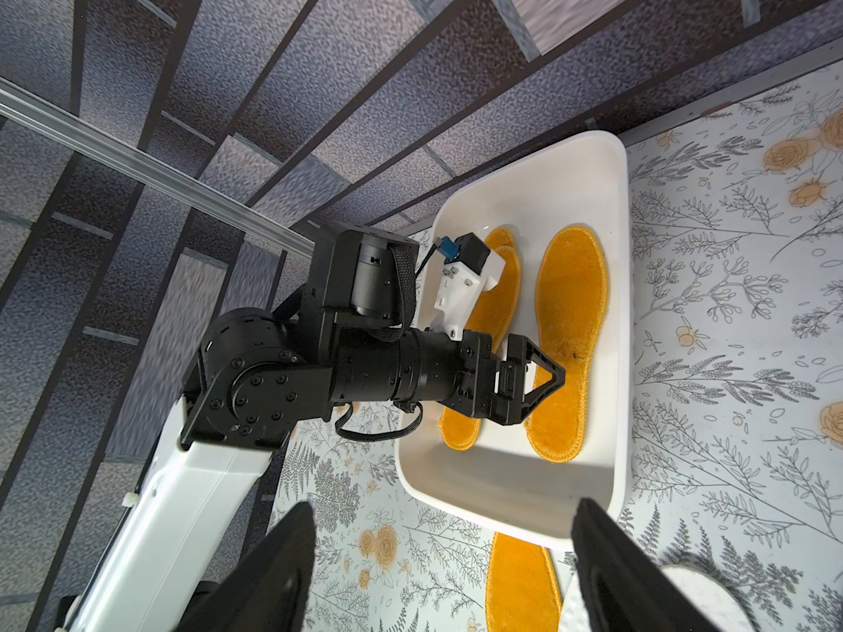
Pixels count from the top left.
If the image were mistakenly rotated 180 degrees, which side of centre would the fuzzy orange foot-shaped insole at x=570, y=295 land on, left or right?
left
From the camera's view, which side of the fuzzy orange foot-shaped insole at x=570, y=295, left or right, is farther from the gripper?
right
